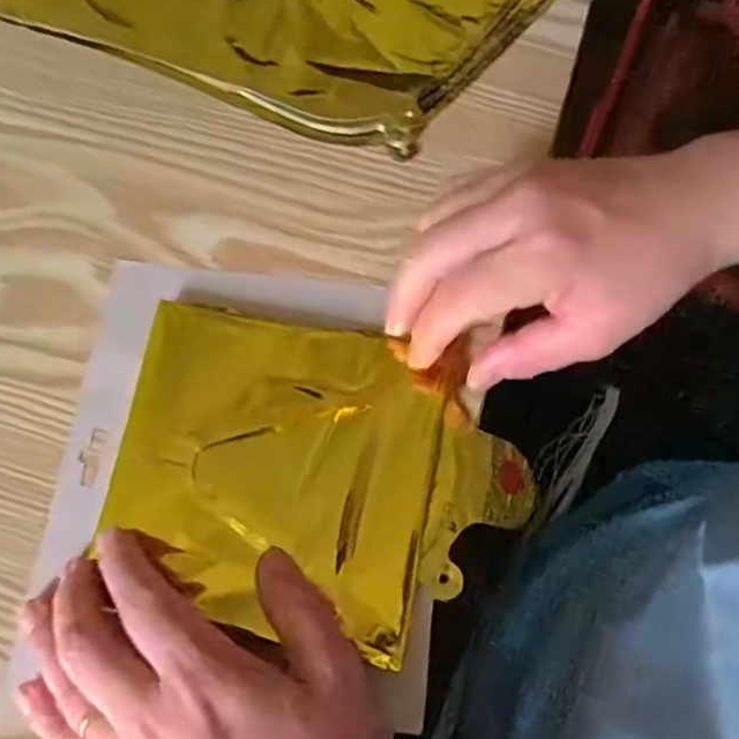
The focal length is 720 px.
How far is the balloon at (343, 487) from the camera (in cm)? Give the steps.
Endpoints: (127, 415), (525, 524)
True span: about 17.9 cm
Span in the image = sqrt((525 - 127)^2 + (524 - 415)^2) = 413 px
Distance = focal length * true span / span in the image = 720 * 17.9 / 413 = 31.2 cm
